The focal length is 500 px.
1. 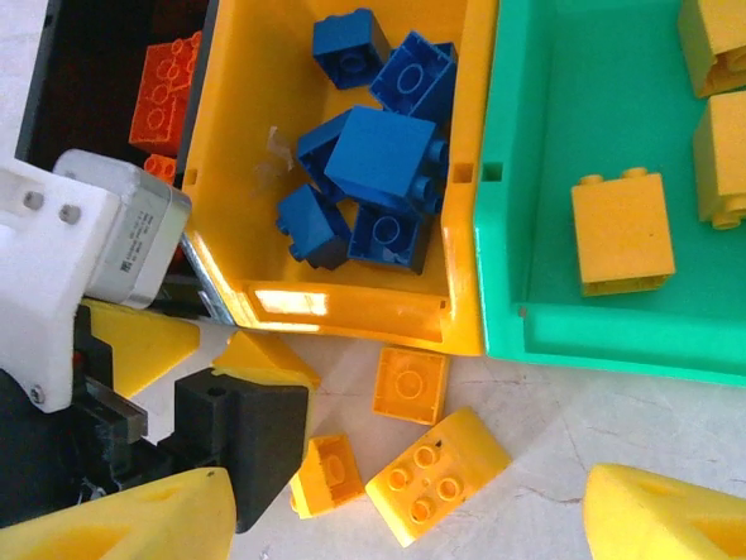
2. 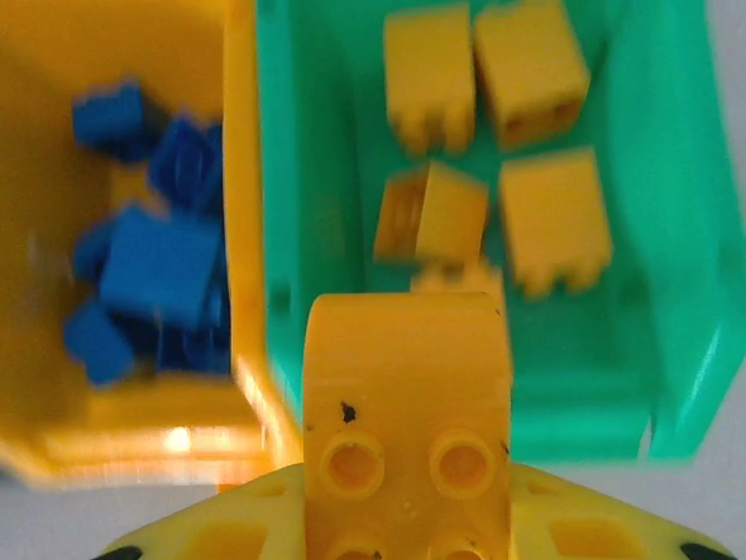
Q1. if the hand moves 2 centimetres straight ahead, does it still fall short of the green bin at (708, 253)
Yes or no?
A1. Yes.

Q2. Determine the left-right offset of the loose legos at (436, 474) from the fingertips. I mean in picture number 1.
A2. Right by 1.4 centimetres.

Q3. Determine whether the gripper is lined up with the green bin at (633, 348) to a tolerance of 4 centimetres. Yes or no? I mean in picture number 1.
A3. No.

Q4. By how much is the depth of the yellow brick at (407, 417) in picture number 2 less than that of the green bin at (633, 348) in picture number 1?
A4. 10.4 centimetres.

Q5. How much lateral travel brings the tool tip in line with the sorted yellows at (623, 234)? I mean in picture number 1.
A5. Right by 8.0 centimetres.

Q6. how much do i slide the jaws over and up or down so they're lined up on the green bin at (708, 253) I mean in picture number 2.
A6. Right by 7.2 centimetres / up by 3.2 centimetres.

